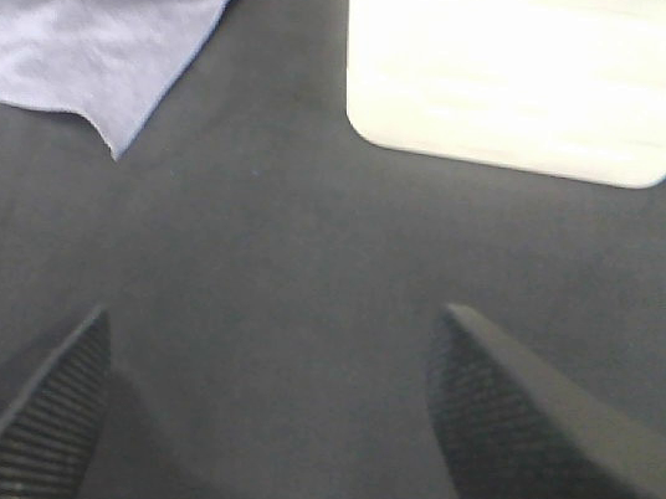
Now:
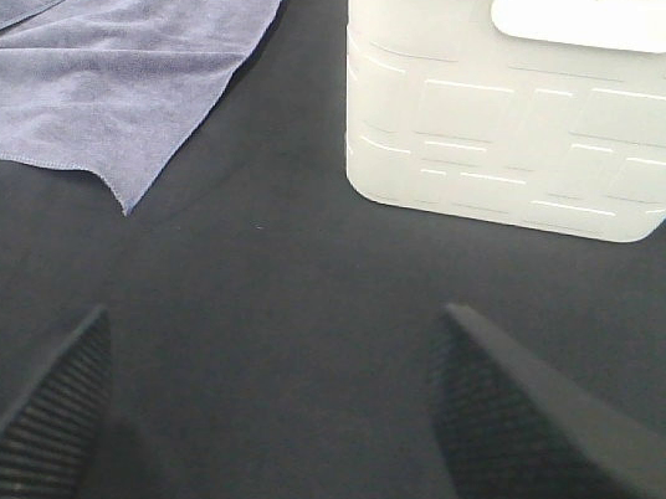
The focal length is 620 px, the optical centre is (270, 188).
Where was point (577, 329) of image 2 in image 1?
[583, 277]
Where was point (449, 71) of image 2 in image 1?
[463, 8]
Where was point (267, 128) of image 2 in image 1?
[263, 62]
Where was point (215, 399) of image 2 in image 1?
[212, 351]
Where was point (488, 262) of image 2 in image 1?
[494, 207]
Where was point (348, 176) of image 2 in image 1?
[348, 116]
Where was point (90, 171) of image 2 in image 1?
[76, 113]
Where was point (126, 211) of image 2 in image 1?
[115, 155]
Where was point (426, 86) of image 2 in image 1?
[437, 24]
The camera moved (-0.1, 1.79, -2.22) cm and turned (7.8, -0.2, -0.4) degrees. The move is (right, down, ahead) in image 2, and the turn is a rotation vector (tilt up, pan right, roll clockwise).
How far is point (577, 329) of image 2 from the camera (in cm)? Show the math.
In image 1: (583, 277)
Lens distortion: small
Corrected for the turn = (583, 277) rotated by (-7.8, 0.2, 0.4) degrees = (594, 368)
Shift in y = 368 - 329 = 39 px
Pixels from centre = 368 - 188 = 180 px
Depth = (focal length * move down - pixels from centre * move ahead) / shift = (620 * 1.79 - 180 * (-2.22)) / 39 = (1109.8 - (-399.6)) / 39 = 1509.4 / 39 = 38.7 cm
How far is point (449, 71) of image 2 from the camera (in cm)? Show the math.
In image 1: (463, 8)
Lens distortion: small
Corrected for the turn = (463, 8) rotated by (-7.8, 0.2, 0.4) degrees = (461, 98)
Shift in y = 98 - 71 = 27 px
Pixels from centre = 98 - 188 = -90 px
Depth = (focal length * move down - pixels from centre * move ahead) / shift = (620 * 1.79 - (-90) * (-2.22)) / 27 = (1109.8 - 199.8) / 27 = 910 / 27 = 33.7 cm
